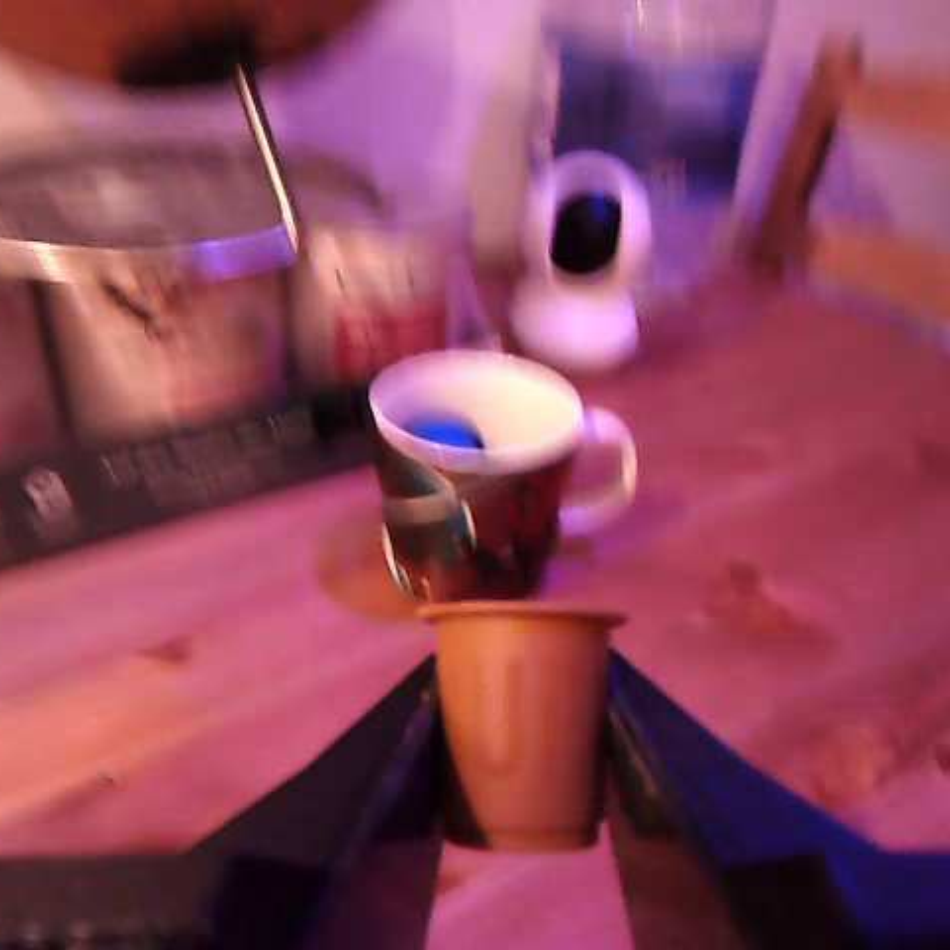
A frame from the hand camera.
(1) quick depth q: does the brown coffee capsule need to go farther from the cam or closer to the cam to get to the coffee cup?
Solution: Farther
(2) Is the brown coffee capsule narrow enough for fingers limited to a 4 centimetres opening?
Solution: Yes
(3) In the image, is the brown coffee capsule up or down from the coffee cup?
Solution: Down
